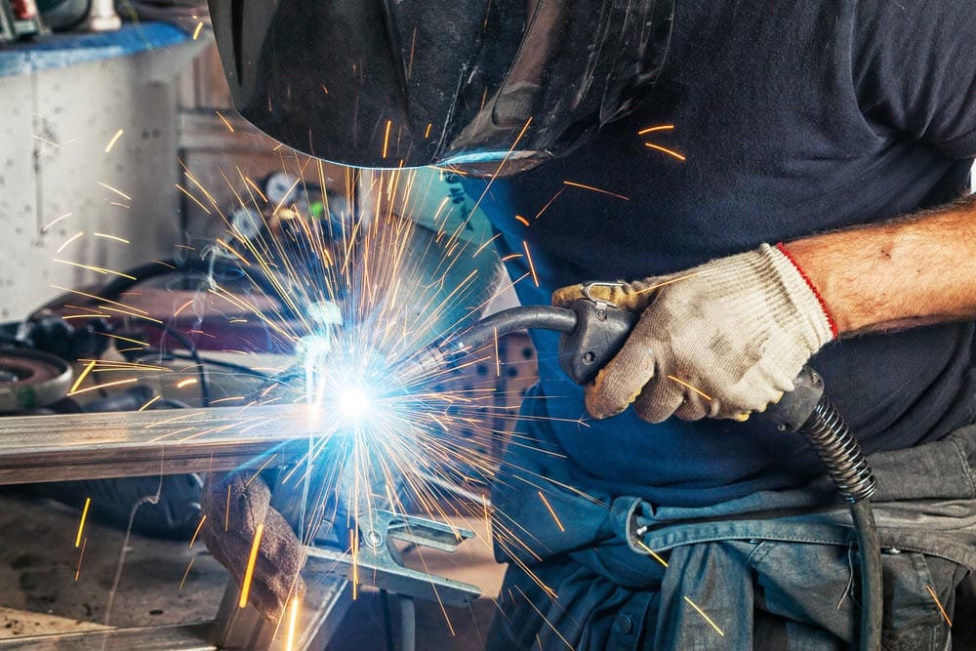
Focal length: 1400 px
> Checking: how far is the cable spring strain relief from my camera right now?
1003 mm.
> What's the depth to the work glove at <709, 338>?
987 mm.
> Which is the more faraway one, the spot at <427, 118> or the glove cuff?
The glove cuff.
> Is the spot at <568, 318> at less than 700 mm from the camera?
No.
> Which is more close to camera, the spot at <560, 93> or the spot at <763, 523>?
The spot at <560, 93>.
